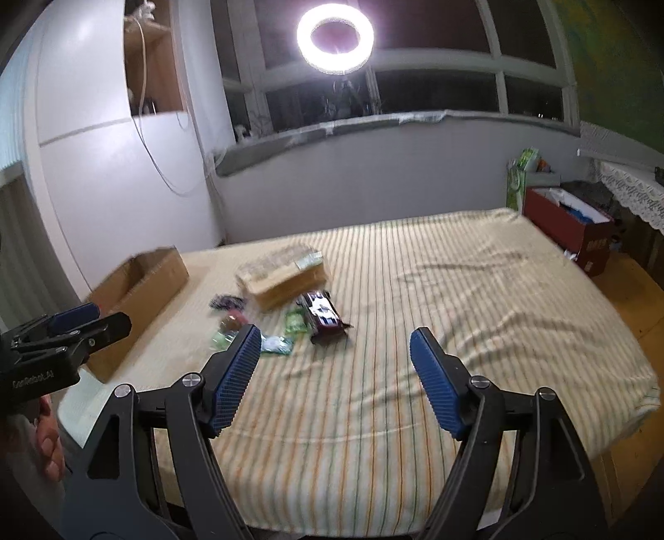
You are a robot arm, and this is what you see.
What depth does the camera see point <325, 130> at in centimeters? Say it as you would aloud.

Seventy-three centimetres

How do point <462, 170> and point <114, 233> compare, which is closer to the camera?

Point <114, 233>

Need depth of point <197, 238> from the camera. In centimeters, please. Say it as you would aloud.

Seventy-six centimetres

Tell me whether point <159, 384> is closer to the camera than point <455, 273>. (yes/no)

Yes

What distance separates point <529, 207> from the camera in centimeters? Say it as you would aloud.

Sixty-five centimetres

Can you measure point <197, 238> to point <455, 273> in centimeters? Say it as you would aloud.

Seventy-seven centimetres

